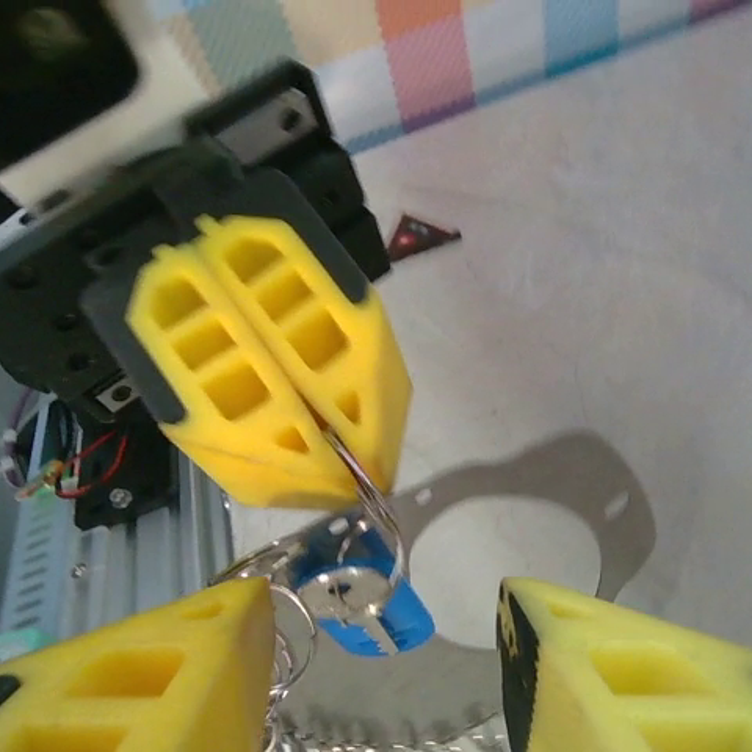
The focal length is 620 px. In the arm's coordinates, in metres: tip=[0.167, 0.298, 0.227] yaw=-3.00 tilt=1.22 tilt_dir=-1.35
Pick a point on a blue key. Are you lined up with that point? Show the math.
Blue key: pixel (370, 605)
Going straight down, the gripper lands: below the picture
Offset right in the picture ≈ -0.009 m
Offset up in the picture ≈ 0.014 m
Picture right, in the arm's axes = (cos(yaw), sin(yaw)) = (cos(-3.00), sin(-3.00)) = (-0.990, -0.141)
Picture up, in the arm's axes = (-sin(yaw), cos(yaw)) = (0.141, -0.990)
Move = offset right × picture right + offset up × picture up = -0.009 × (-0.990, -0.141) + 0.014 × (0.141, -0.990) = (0.011, -0.013) m
Target = tip + move = (0.167, 0.298) + (0.011, -0.013) = (0.178, 0.285) m
Length of the move = √(0.011² + (-0.013)²) = 0.017 m
Lined up (within 0.02 m)? 0.017 < 0.02, so yes
